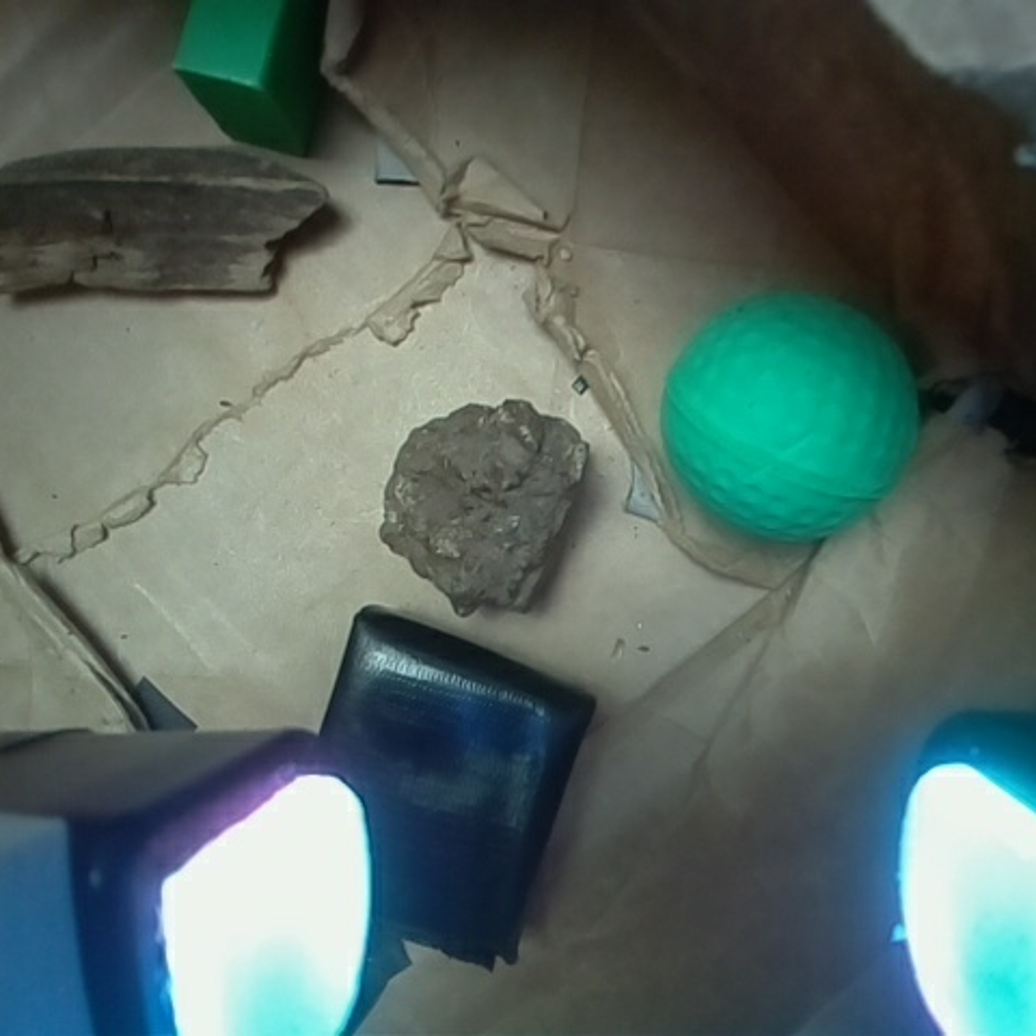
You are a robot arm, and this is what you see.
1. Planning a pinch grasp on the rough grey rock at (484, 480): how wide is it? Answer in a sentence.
The estimated width of the rough grey rock at (484, 480) is 28 mm.
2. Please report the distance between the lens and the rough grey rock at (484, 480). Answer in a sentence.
The distance between the camera and the rough grey rock at (484, 480) comes out to 110 mm.
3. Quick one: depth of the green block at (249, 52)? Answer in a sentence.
The green block at (249, 52) lies at roughly 102 mm from the camera.
